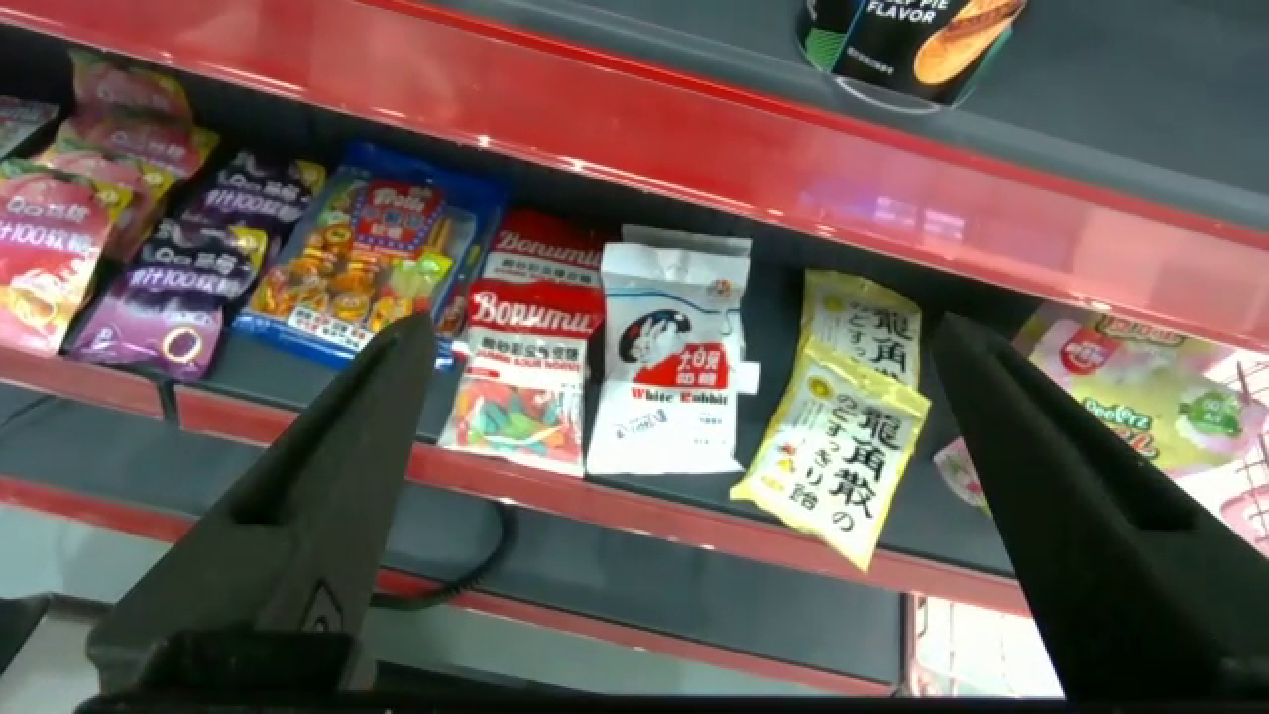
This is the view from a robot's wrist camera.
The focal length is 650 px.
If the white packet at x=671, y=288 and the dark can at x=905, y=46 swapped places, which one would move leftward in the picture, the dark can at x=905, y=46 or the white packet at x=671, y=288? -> the dark can
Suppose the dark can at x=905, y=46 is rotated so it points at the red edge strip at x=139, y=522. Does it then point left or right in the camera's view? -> left
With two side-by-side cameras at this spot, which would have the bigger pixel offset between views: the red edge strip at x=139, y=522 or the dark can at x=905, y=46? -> the dark can
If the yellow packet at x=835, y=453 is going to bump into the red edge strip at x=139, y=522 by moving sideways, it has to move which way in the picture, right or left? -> left
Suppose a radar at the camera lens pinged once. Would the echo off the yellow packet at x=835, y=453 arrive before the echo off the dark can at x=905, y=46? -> no
